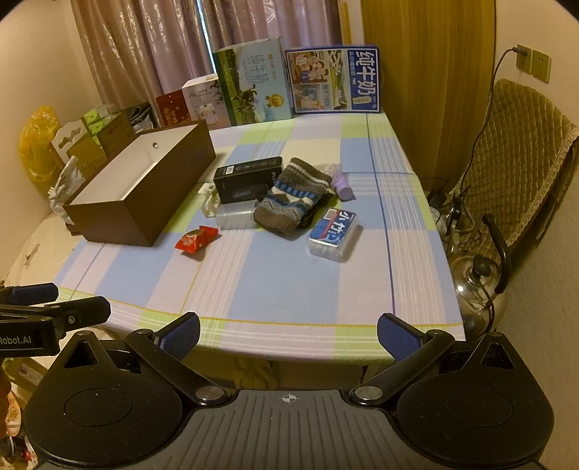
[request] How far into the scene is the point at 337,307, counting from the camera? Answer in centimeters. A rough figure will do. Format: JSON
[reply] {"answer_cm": 35}
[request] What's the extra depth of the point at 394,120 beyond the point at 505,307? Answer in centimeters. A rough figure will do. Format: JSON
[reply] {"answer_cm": 41}
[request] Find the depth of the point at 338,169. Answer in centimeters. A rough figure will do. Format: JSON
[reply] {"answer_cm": 52}
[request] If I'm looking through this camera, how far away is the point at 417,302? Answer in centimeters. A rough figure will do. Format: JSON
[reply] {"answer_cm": 33}
